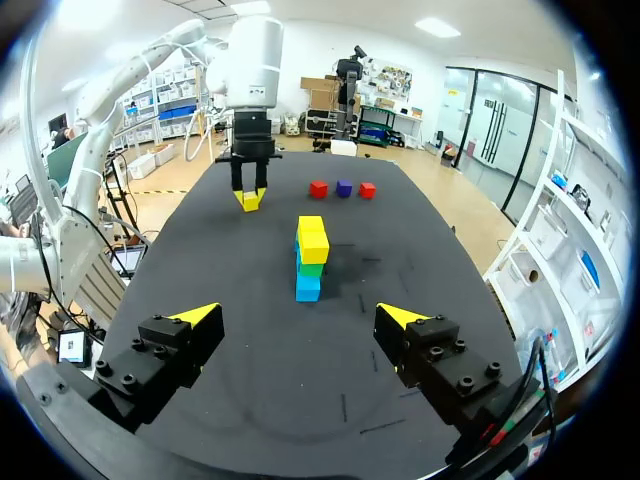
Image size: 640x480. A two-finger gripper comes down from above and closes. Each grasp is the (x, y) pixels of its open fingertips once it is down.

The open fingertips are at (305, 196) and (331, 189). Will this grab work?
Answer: Yes

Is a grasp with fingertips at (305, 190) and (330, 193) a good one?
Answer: Yes

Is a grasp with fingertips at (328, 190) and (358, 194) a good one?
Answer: Yes

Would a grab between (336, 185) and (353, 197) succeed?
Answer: Yes

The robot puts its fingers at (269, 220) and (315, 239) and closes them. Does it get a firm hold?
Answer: No

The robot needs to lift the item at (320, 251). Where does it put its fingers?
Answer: [[291, 251], [332, 253]]

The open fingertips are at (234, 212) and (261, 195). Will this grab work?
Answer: Yes

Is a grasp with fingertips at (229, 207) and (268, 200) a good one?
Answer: Yes

